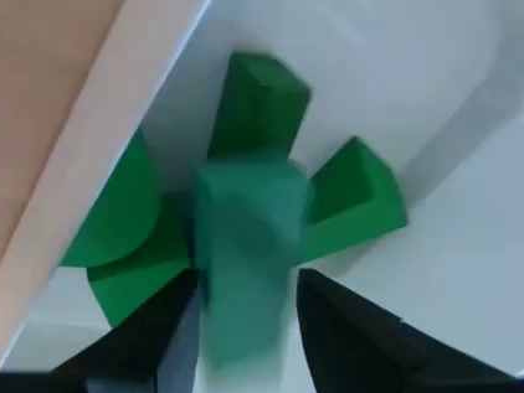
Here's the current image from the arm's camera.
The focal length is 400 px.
how much to move the arm left or right and up or down so it lines up with the blurred green block at (243, 260) That's 0 centimeters left and 1 centimeter up.
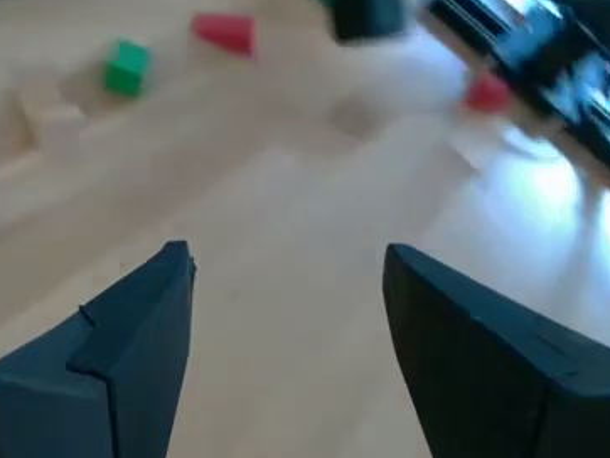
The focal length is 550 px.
how much to move the arm left or right and up or down so it lines up with the red wedge at (224, 32) That's 2 centimeters left and 1 centimeter up.
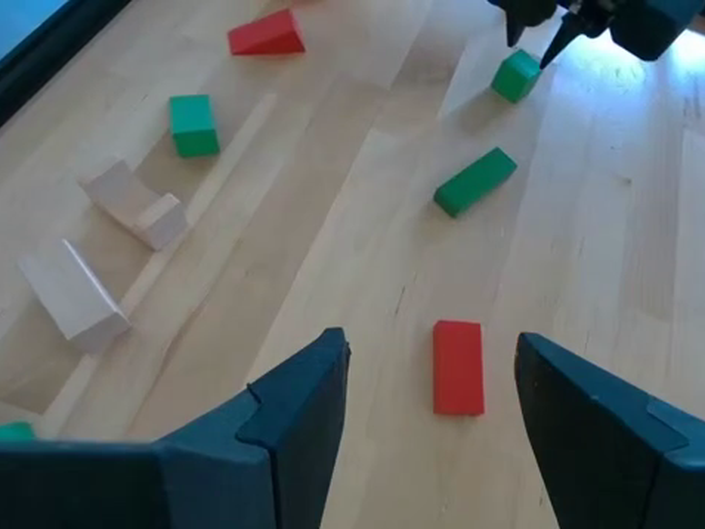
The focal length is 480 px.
how much to move the arm left or right and up or down so it lines up with the flat red block at (457, 367) That's 3 centimeters right and 11 centimeters down.
